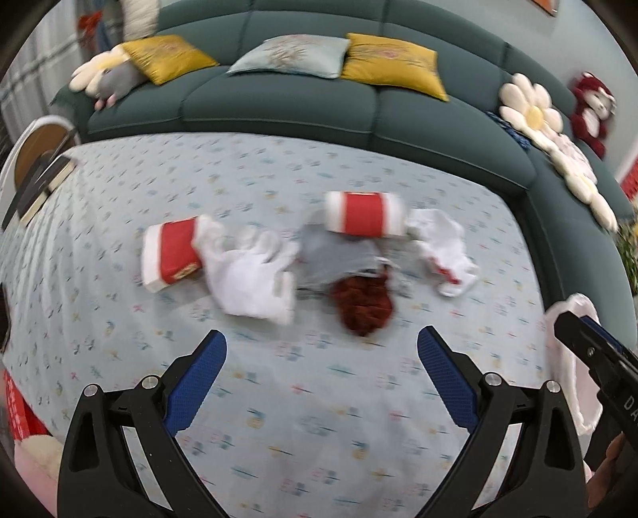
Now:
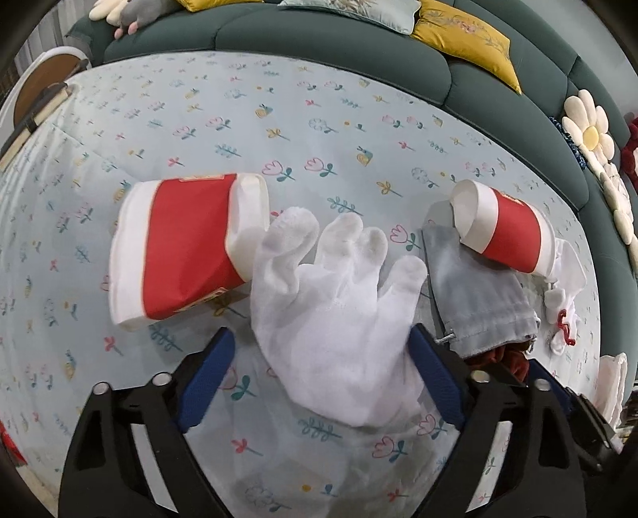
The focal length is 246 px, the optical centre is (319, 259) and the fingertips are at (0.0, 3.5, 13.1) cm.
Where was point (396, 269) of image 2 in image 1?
[281, 249]
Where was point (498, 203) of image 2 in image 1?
[345, 199]
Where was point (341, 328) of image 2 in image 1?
[246, 275]
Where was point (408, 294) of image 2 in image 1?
[284, 258]
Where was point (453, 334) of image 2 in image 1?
[314, 275]
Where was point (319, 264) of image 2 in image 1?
[237, 249]
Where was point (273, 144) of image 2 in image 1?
[219, 198]
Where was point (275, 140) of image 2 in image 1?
[221, 196]
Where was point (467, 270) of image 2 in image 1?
[331, 244]
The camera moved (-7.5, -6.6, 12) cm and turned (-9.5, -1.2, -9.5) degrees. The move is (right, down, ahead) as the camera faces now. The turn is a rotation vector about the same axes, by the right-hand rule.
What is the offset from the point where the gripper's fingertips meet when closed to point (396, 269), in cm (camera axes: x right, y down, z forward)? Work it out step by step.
In image 1: (281, 249)
Lens distortion: small
Without the rotation = (281, 249) rotated by (9.5, 1.2, 9.5) degrees = (291, 202)
Parallax in x = 291 − 396 = -105 px
Pixels from centre = 291 − 319 = -28 px
Depth = (focal length × move right − pixels from centre × move ahead) / parallax = (246 × (-7.5) − (-28) × 12) / (-105) = (-1845 − (-336)) / (-105) = -1509 / (-105) = 14.4 cm
Right of the camera = (x − centre x) × depth / focal length = (396 − 319) × 14.4 / 246 = 4.5 cm
Down from the camera = (y − centre y) × depth / focal length = (269 − 259) × 14.4 / 246 = 0.6 cm
Offset = (right, down, depth) − fingertips = (4.5, 0.6, 14.4) − (0.0, 3.5, 13.1) = (4.5, -2.9, 1.3) cm
Between the fingers? no
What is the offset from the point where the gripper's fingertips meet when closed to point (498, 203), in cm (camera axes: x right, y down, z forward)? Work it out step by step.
In image 1: (345, 199)
Lens distortion: too large to triangulate
Depth by eye ≈ 13.2 cm
Right of the camera ≈ 12.1 cm
Down from the camera ≈ -3.8 cm
Offset = (right, down, depth) − fingertips = (12.1, -3.8, 13.2) − (0.0, 3.5, 13.1) = (12.1, -7.3, 0.1) cm
Between the fingers? no
